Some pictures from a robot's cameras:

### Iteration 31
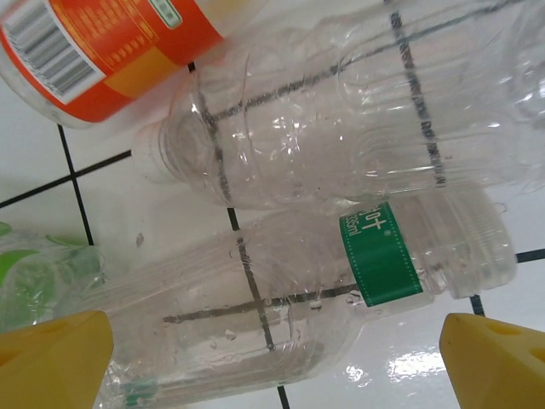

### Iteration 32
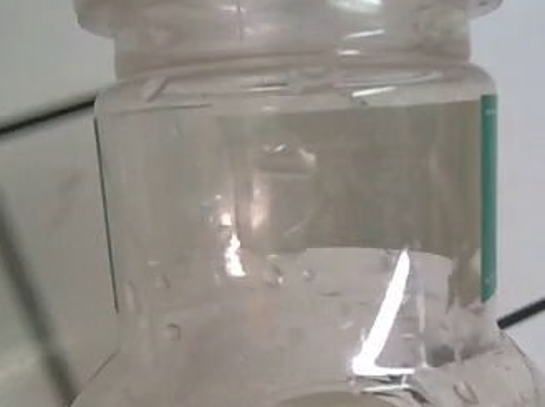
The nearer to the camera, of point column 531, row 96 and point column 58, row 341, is point column 58, row 341.
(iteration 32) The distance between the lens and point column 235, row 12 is 8.5 cm.
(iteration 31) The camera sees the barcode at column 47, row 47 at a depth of 12.9 cm.
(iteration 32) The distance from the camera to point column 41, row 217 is 17.1 cm.
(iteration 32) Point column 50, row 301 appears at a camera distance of 16.9 cm.
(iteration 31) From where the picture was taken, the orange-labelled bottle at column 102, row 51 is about 13.1 cm away.
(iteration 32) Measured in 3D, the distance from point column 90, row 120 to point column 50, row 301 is 4.8 cm.
